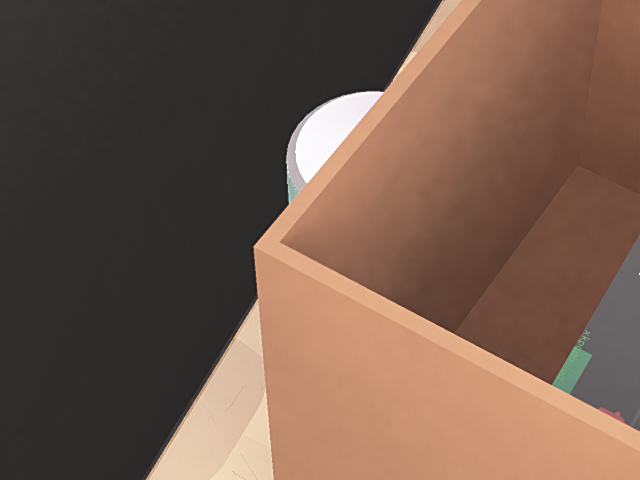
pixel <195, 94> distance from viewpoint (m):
1.619
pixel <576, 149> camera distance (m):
0.867
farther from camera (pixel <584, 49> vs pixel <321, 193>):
pixel <584, 49>
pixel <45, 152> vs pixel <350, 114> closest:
pixel <350, 114>
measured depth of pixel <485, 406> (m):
0.573
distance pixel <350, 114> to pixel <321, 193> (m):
0.169
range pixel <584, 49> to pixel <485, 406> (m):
0.274
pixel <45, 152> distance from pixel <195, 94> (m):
0.268
